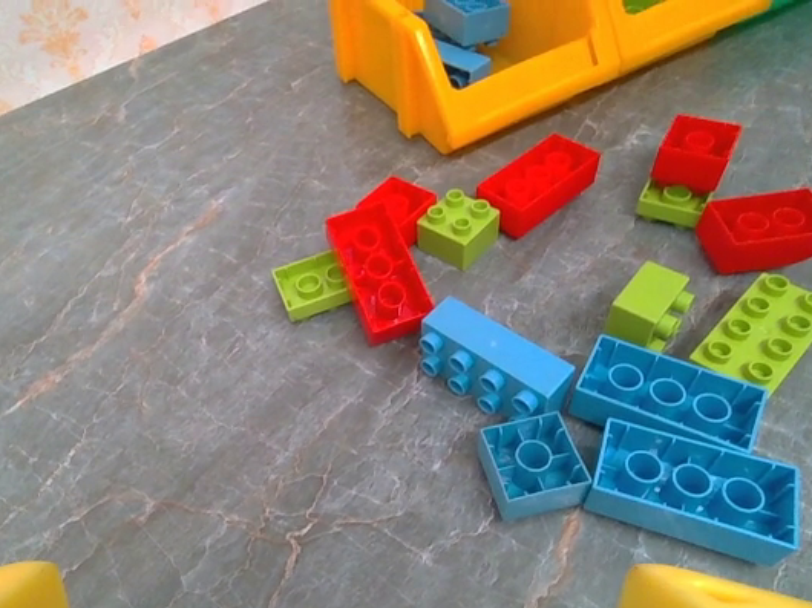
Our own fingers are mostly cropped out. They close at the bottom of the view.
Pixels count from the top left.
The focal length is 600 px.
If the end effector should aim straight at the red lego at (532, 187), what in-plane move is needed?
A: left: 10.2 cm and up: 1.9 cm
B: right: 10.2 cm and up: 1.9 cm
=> B
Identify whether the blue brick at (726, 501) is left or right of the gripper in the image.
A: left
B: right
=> B
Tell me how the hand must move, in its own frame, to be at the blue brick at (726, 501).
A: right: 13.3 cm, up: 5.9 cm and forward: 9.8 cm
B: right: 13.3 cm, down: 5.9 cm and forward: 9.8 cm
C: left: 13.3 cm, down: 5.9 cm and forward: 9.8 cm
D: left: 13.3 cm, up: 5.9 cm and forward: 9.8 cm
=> B
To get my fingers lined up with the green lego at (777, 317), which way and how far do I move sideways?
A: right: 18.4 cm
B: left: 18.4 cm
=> A
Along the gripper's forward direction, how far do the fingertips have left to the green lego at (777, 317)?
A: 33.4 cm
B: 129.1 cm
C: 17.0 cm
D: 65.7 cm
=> C
